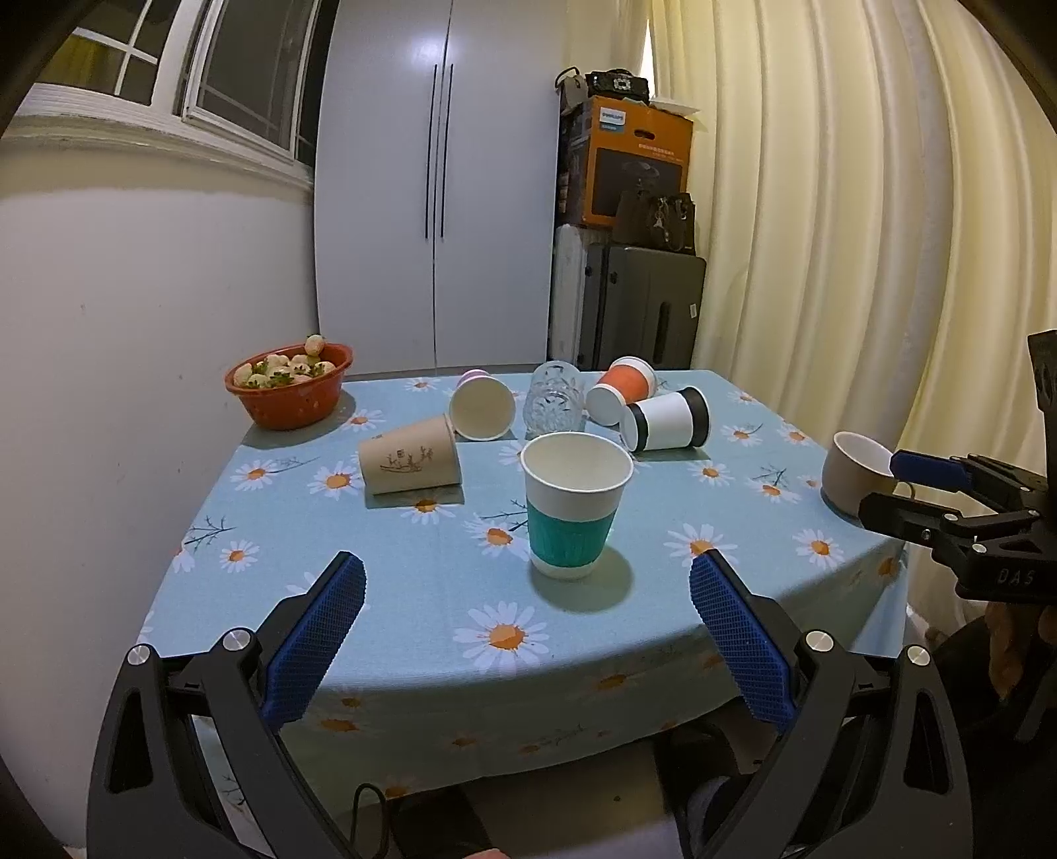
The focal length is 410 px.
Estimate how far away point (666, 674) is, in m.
0.274
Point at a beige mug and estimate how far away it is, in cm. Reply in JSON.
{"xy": [857, 469], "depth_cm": 32.6}
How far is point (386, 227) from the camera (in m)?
1.405
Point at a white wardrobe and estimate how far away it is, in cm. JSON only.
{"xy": [438, 114], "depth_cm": 120.8}
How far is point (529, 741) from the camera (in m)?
0.285
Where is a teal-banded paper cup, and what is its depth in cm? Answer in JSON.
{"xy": [578, 475], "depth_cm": 30.0}
